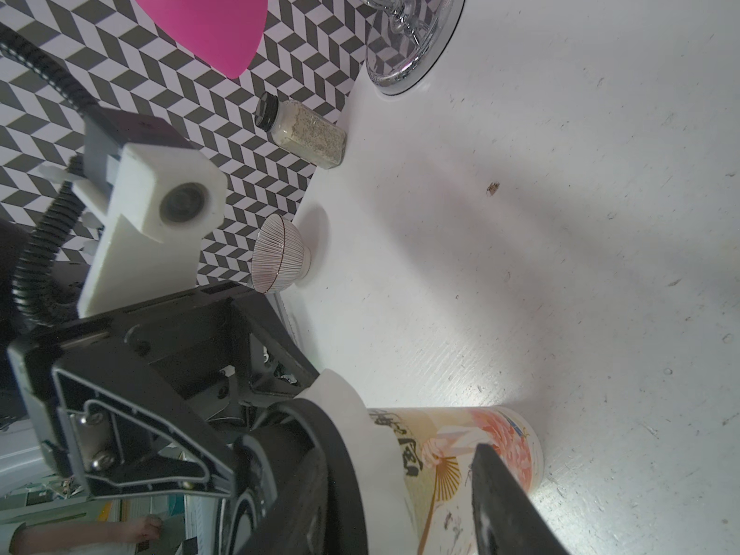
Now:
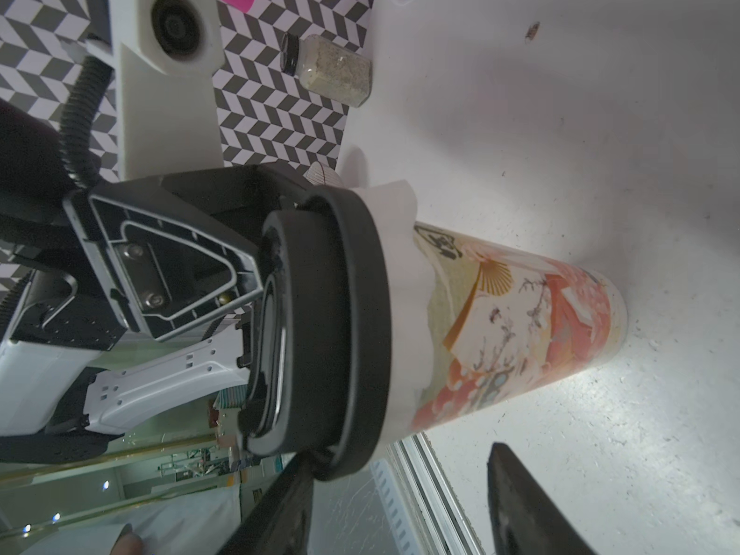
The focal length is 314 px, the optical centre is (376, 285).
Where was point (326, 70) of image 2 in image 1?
[301, 135]
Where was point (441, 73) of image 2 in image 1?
[412, 179]
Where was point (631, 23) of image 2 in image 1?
[568, 222]
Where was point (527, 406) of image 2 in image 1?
hidden
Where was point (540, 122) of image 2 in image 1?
[492, 267]
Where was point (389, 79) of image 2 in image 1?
[362, 158]
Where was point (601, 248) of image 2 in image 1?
[528, 396]
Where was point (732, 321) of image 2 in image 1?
[614, 489]
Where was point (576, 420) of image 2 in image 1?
hidden
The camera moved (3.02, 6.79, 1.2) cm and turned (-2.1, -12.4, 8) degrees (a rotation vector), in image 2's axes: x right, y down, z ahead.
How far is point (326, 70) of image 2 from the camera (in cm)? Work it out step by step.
Same point in image 1: (301, 135)
Lens distortion: small, but non-square pixels can throw off triangulation
Depth ≈ 38.7 cm
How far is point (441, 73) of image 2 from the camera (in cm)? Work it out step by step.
Same point in image 1: (412, 179)
Lens distortion: small, but non-square pixels can throw off triangulation
Depth ≈ 31.3 cm
